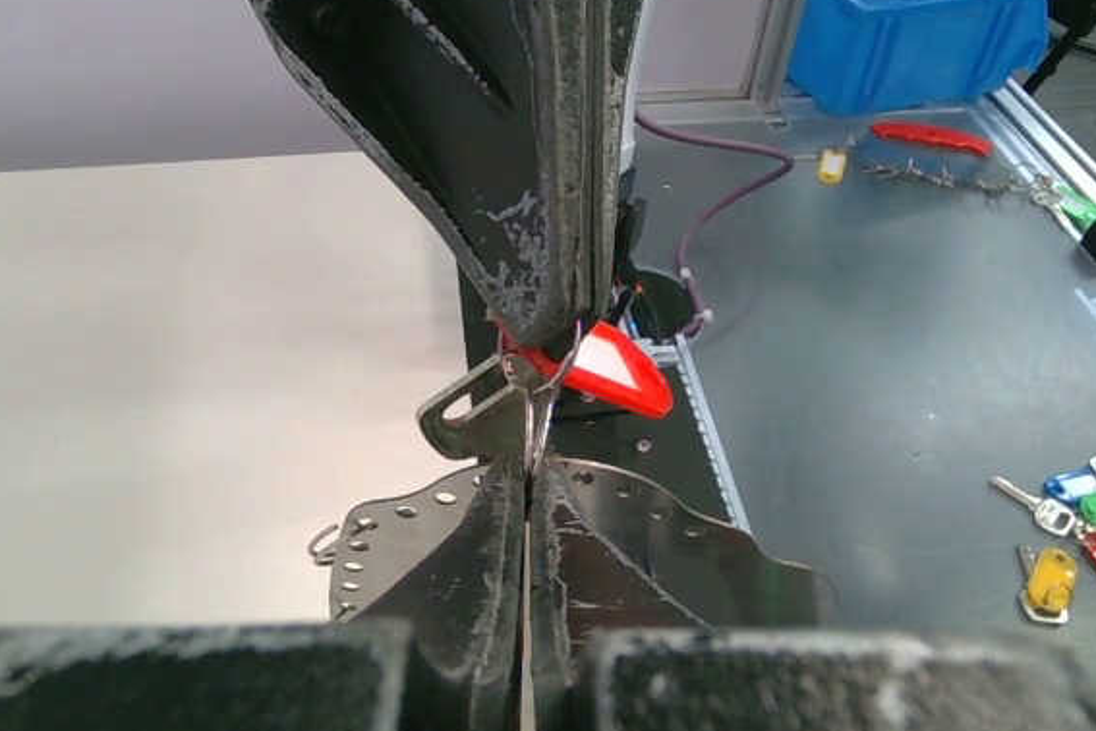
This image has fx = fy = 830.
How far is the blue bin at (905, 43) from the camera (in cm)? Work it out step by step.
Real span ~ 24.2 cm
Edges: (798, 37), (1044, 9)
Span in the image = sqrt((1044 - 798)**2 + (37 - 9)**2) = 248 px
Distance from the camera = focal length * real span / span in the image = 830 * 24.2 / 248 = 81.0 cm
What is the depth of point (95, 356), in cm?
60.2
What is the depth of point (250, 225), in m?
0.71
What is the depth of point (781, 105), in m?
0.85
